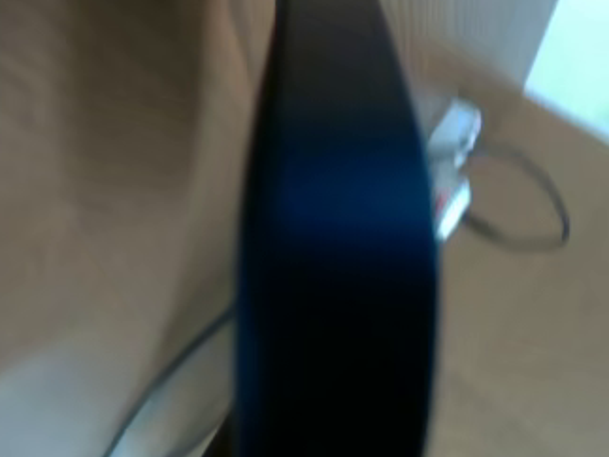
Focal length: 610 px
* **the spot at pixel (x=574, y=303) observed depth:** 34.5 inches
* **estimated depth of the spot at pixel (x=246, y=2):** 6.8 inches
* **the spot at pixel (x=31, y=199) distance to camera:** 5.8 inches
* **est. distance the spot at pixel (x=46, y=384) to the spot at pixel (x=187, y=308):** 3.4 inches
* **distance camera to the spot at pixel (x=215, y=195):** 9.5 inches
* **nearest pick (the spot at pixel (x=538, y=314), the spot at pixel (x=187, y=308)):** the spot at pixel (x=187, y=308)
* **the spot at pixel (x=46, y=384) z-depth:** 8.7 inches
